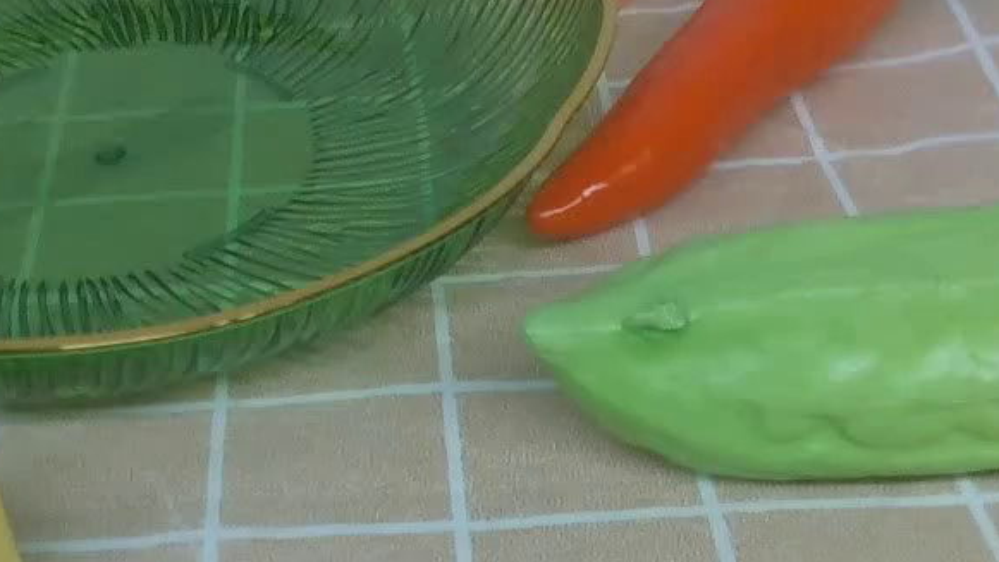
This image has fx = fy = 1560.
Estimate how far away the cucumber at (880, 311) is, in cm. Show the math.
True size ≈ 4.9 cm
Edges: (871, 217), (896, 477)
Apparent size = √((896 - 871)² + (477 - 217)²) = 261 px
Depth = focal length × true size / apparent size = 1560 × 4.9 / 261 = 29.3 cm
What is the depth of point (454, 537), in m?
0.30
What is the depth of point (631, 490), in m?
0.30
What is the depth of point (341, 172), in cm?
38.9
